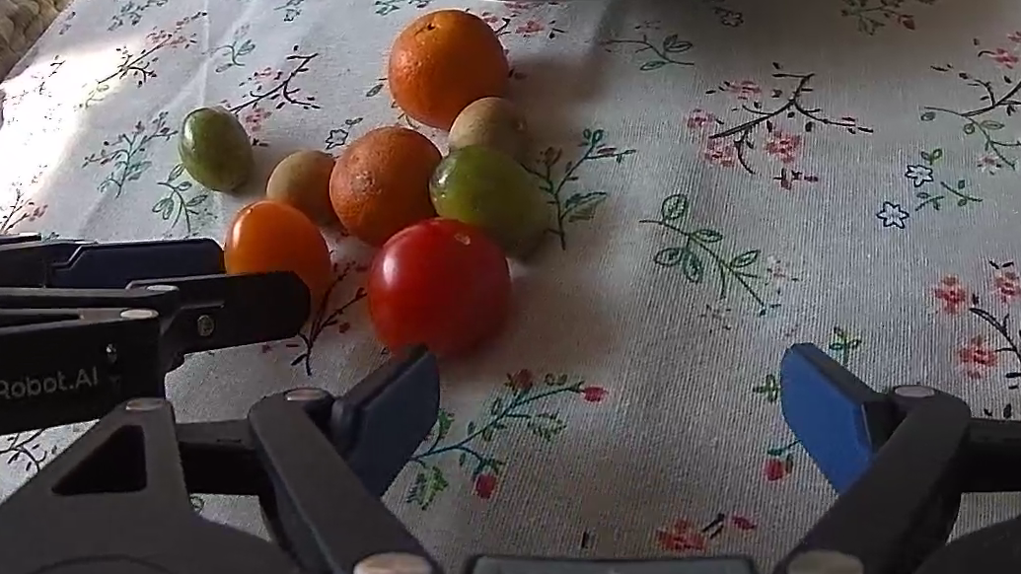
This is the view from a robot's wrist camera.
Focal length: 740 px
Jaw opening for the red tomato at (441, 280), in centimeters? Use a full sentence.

Width-wise, the red tomato at (441, 280) comes in at 3.6cm.

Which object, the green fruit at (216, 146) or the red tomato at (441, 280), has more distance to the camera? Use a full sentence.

Of the green fruit at (216, 146) and the red tomato at (441, 280), the more remote from the camera is the green fruit.

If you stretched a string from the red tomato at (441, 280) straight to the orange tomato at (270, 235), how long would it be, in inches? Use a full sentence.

The direct distance between the red tomato at (441, 280) and the orange tomato at (270, 235) works out to 2.3in.

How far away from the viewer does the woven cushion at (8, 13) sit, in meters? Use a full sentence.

The woven cushion at (8, 13) sits 0.377m from the camera.

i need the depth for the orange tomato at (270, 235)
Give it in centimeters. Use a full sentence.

The z-distance from the camera to the orange tomato at (270, 235) is 19.1cm.

